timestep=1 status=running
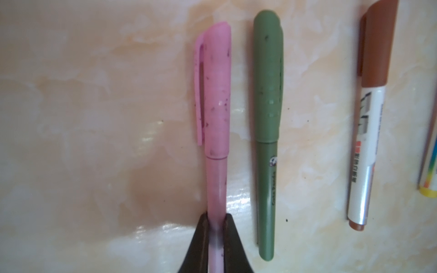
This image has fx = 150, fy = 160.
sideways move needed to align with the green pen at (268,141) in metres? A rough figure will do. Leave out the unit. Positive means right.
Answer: 0.03
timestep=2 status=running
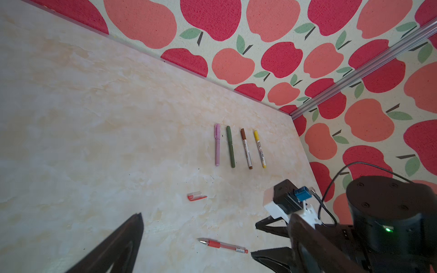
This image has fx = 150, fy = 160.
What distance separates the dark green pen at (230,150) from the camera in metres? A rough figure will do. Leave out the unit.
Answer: 0.50
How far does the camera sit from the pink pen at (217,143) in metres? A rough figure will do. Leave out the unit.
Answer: 0.47
